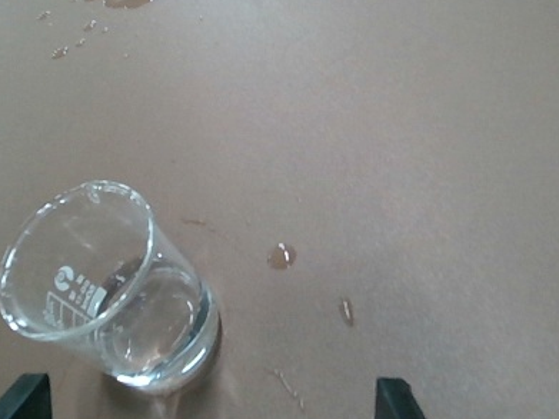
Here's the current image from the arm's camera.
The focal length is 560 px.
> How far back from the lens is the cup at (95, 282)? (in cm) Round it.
about 20cm
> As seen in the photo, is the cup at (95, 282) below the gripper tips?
no
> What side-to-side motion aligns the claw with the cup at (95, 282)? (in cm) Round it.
left by 5cm
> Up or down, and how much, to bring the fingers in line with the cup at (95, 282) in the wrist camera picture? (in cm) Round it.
up by 2cm
